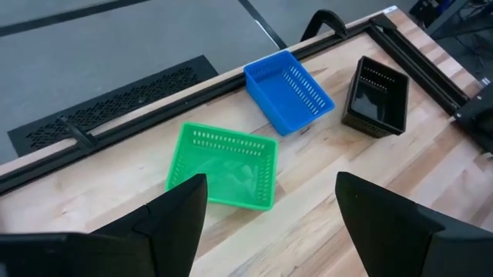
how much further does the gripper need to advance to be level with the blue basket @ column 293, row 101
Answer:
Roughly 42.6 cm.
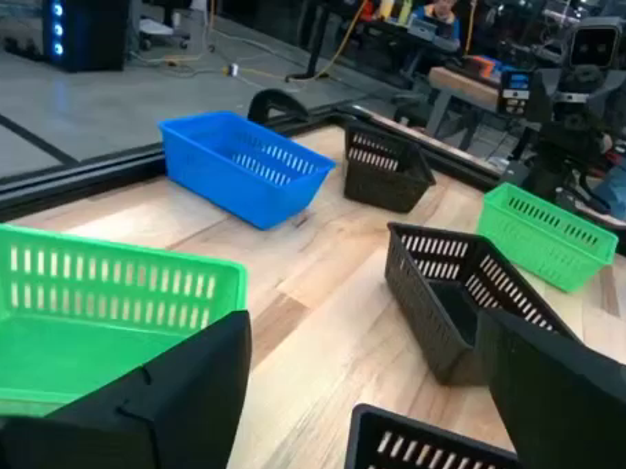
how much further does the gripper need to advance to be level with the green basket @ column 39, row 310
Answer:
Roughly 14.7 cm.
